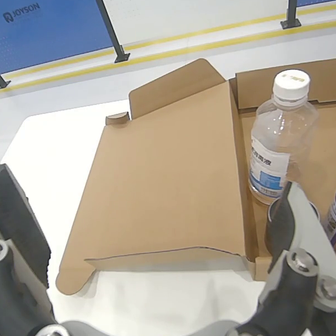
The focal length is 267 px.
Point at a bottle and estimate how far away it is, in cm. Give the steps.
Pixel: (281, 141)
Edges: (252, 126), (307, 145)
Apparent size = sqrt((307 - 252)^2 + (145 - 126)^2) = 58 px
Physical size: about 5.7 cm
Depth = focal length * physical size / apparent size = 267 * 5.7 / 58 = 26.2 cm
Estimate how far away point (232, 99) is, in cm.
43.9
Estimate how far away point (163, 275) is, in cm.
34.9
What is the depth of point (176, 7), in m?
2.146
